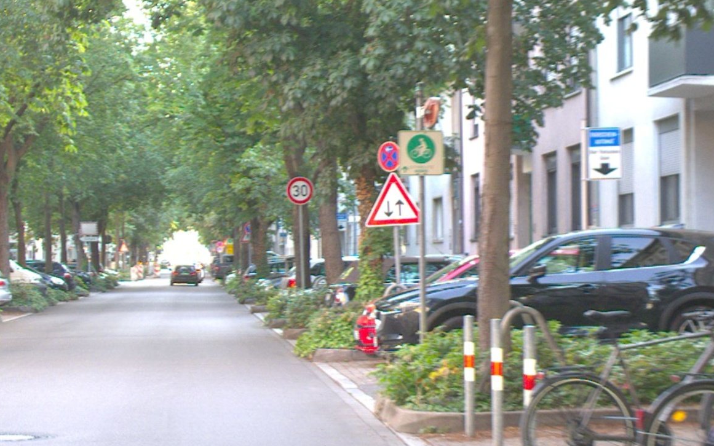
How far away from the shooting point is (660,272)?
23821mm

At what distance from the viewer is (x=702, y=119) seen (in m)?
35.6

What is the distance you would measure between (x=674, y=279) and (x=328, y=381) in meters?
4.09

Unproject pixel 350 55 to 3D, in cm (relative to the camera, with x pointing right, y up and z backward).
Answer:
(-9, 241, -3055)

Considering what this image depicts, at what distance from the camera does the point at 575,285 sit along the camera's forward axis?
938 inches

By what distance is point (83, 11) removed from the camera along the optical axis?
103 ft

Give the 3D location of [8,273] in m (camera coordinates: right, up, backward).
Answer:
(-10.28, -1.49, -62.02)

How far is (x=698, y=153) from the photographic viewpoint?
117 ft

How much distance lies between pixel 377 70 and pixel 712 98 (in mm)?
7969

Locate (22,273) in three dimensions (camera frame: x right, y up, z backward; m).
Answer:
(-9.90, -1.50, -62.15)

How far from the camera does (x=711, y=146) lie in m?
35.5

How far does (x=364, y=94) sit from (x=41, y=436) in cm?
1326

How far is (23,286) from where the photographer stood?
62.0 m

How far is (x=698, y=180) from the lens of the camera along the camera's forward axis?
3574 centimetres

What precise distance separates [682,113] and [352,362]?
11.0m

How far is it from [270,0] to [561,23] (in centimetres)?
559

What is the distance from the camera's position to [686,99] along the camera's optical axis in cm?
3688
